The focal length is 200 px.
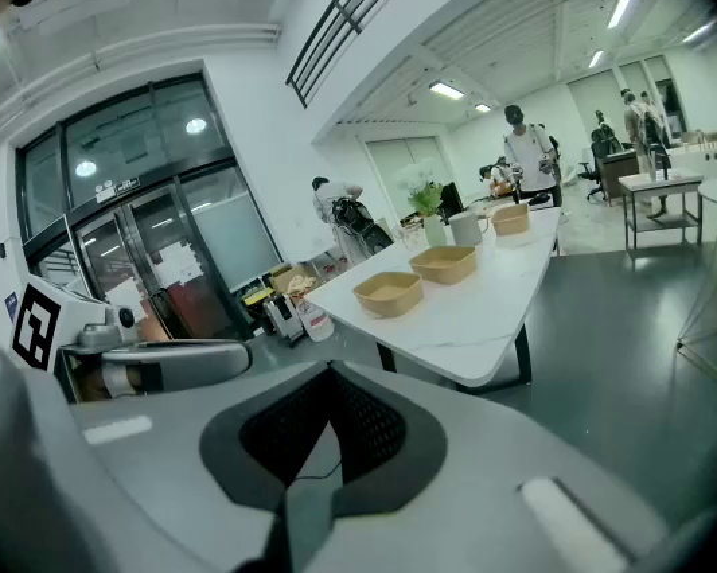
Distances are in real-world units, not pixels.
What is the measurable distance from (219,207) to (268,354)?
6.912ft

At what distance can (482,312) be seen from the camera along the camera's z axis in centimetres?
31.6

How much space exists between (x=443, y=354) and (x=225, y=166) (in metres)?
3.422

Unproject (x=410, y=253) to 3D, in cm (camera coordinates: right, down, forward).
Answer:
(20.2, -12.4, 76.9)

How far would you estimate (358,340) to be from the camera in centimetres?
178.3

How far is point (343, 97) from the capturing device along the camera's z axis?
75.92 inches

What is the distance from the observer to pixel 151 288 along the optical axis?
5.977ft

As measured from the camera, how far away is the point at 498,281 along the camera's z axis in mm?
367

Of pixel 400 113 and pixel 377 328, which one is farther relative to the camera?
pixel 400 113

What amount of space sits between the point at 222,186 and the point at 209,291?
5.016 ft

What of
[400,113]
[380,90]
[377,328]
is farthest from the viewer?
[400,113]

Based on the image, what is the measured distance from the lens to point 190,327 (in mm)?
2179

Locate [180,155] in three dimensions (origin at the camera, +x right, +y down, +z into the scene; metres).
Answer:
(-2.483, -1.816, 1.870)

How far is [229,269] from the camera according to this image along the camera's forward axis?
8.133ft

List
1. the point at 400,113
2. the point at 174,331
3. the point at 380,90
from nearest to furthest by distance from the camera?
the point at 174,331, the point at 380,90, the point at 400,113

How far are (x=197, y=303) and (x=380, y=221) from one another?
3228 mm

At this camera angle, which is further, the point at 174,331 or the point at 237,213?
the point at 237,213

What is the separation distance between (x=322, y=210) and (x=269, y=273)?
1.055 meters

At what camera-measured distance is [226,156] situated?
2.230m

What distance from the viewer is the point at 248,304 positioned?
2349 mm

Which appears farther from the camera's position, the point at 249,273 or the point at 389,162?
the point at 389,162

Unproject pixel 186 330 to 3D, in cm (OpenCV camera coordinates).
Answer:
(-222.3, 64.2, 212.4)

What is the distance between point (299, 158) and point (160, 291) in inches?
108.91
